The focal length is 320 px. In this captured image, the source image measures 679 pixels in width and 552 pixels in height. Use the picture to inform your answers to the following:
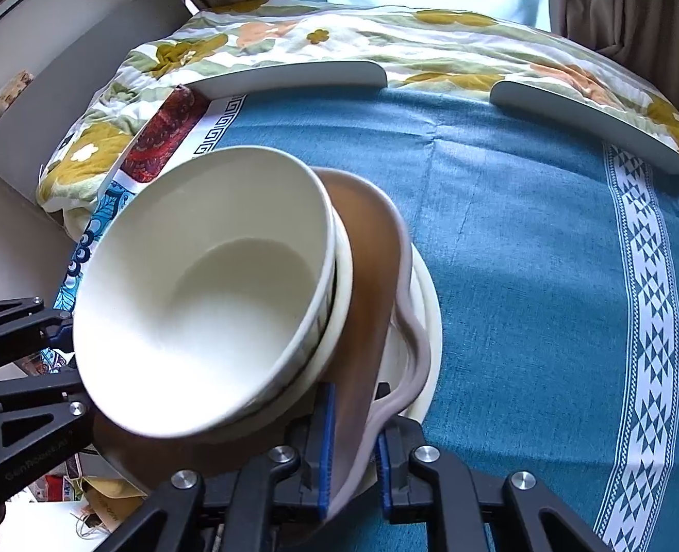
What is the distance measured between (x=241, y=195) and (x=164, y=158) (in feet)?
0.863

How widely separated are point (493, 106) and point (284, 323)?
27.7 cm

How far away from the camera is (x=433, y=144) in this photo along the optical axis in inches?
9.48

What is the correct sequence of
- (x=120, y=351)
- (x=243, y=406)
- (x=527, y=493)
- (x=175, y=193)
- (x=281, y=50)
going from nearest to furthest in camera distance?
(x=527, y=493)
(x=243, y=406)
(x=120, y=351)
(x=175, y=193)
(x=281, y=50)

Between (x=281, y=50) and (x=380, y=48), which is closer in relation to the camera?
(x=380, y=48)

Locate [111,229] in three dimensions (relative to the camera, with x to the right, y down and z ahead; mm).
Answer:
(-102, -24, 114)

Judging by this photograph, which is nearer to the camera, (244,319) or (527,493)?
(527,493)

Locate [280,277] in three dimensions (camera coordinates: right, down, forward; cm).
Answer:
(-2.5, 0.1, 13.2)

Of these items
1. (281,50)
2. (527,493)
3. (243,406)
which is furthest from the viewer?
(281,50)

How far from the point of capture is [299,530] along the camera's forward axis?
67 millimetres

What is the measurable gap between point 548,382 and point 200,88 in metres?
0.470

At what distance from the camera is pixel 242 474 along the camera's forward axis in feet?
0.218

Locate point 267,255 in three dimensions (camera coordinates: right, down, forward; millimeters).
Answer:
(-32, -10, 138)

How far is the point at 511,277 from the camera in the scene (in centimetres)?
18.1

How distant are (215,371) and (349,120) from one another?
245 millimetres

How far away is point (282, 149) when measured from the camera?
0.269 m

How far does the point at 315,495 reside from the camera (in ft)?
0.207

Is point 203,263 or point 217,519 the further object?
point 203,263

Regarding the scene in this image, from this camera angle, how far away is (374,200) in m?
0.115

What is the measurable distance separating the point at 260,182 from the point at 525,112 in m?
0.266

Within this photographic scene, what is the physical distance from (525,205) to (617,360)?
13.0 centimetres

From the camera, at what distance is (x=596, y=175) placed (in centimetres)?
20.4

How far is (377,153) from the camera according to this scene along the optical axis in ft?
0.806
